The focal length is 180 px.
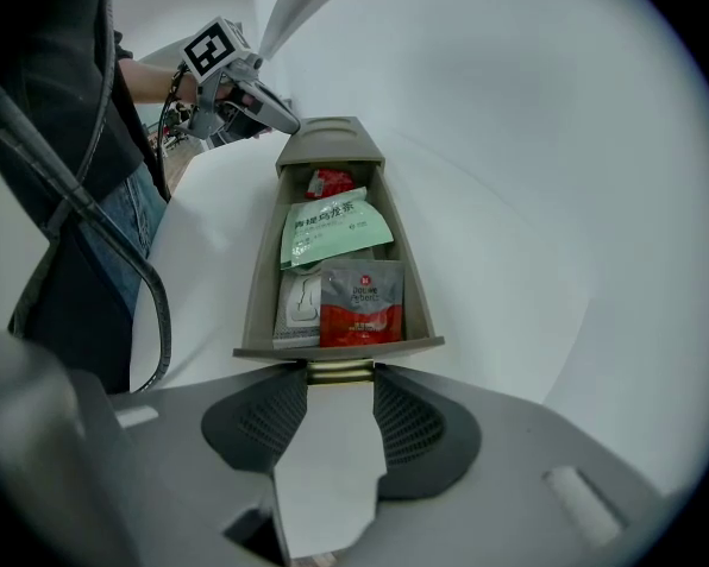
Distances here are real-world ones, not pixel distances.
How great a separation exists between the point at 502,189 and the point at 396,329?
14.28 inches

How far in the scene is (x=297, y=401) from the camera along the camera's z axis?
9.6 centimetres

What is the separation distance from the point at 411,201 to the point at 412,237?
2.95 inches

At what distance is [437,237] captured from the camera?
0.21 meters

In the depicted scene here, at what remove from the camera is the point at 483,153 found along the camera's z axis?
267mm

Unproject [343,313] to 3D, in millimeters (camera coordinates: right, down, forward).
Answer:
(-8, 21, 122)

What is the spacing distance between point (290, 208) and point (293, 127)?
13.9 centimetres

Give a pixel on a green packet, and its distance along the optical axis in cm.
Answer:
(336, 228), 14.1 cm

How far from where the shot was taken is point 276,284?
0.451 ft

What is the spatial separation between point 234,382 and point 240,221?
0.22m

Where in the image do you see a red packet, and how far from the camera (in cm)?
[364,303], 12.4 cm

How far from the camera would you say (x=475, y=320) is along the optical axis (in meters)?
0.16

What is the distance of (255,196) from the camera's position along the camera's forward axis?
241 millimetres

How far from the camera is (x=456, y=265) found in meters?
0.19

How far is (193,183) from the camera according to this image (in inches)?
10.98

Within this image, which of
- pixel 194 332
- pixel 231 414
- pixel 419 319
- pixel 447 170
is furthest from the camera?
pixel 447 170

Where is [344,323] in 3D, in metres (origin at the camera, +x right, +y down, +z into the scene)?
(-0.007, 0.028, 0.122)

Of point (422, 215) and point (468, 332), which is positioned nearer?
point (468, 332)

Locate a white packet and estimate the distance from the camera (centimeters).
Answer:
[299,306], 12.9 centimeters

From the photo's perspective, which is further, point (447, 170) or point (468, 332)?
point (447, 170)
